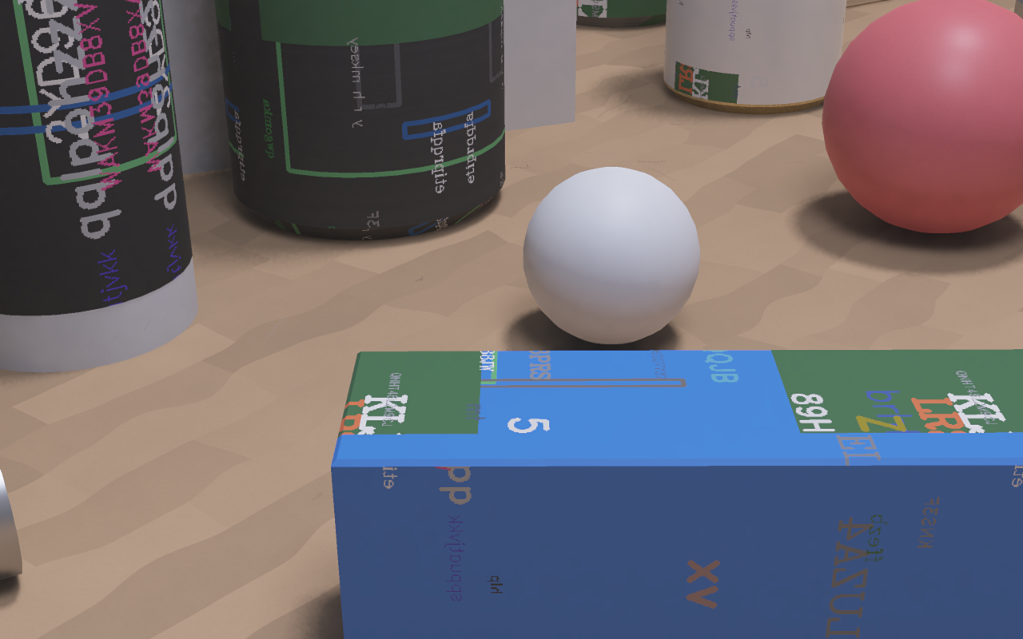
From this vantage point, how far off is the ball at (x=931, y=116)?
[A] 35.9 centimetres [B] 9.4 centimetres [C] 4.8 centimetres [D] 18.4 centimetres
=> A
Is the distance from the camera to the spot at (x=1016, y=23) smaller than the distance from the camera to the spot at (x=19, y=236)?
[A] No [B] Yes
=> A
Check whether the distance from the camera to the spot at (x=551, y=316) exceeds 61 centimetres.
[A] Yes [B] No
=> B
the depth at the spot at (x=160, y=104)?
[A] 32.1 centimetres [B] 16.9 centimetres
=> A
